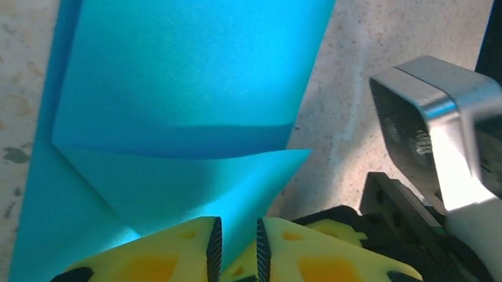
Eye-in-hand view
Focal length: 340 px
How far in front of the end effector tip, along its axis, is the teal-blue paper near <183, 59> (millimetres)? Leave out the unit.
22
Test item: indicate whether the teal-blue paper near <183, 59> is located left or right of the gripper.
left
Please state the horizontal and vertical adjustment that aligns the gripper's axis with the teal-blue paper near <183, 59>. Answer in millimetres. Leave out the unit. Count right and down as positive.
[-16, -42]
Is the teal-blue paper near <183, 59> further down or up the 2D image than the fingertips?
up
